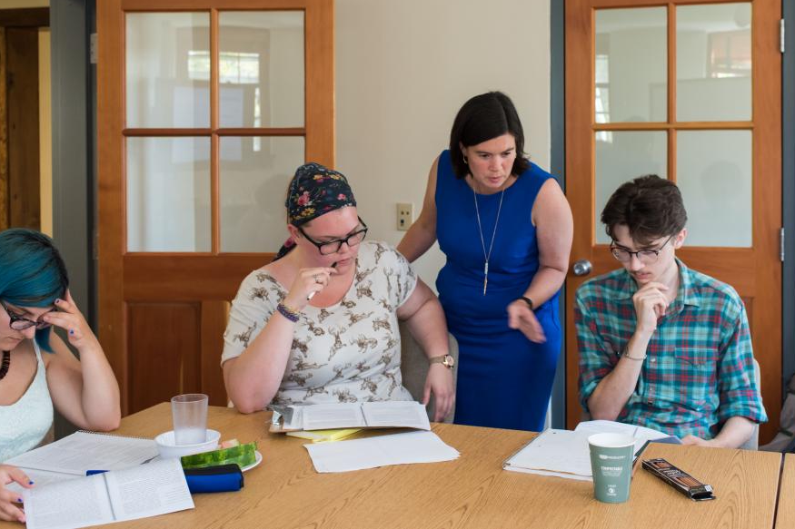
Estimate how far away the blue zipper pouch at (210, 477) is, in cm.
167.6
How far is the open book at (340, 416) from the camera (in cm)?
202.5
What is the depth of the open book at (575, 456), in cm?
182.8
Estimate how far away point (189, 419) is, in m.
1.835
